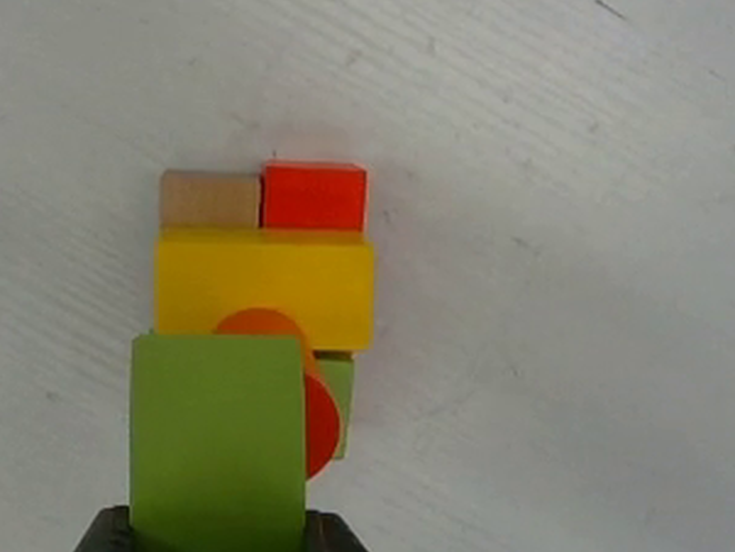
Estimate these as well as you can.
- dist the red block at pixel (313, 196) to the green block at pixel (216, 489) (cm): 11.7
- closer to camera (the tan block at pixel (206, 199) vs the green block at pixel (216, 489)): green block
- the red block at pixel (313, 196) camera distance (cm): 23.7
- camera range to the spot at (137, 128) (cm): 25.0
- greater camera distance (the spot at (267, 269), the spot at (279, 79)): spot at (279, 79)
